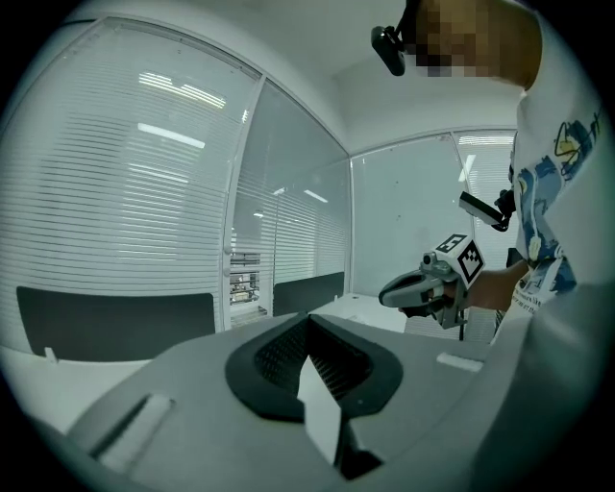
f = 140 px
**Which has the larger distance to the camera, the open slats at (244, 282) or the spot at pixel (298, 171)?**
The spot at pixel (298, 171)

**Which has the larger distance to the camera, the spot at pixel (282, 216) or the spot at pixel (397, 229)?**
The spot at pixel (397, 229)

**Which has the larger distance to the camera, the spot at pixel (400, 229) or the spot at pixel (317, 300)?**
The spot at pixel (400, 229)

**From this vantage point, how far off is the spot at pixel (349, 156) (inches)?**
63.1 inches

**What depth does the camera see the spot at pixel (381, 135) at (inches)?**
53.5 inches

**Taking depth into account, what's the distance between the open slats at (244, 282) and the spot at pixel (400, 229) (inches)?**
53.7 inches

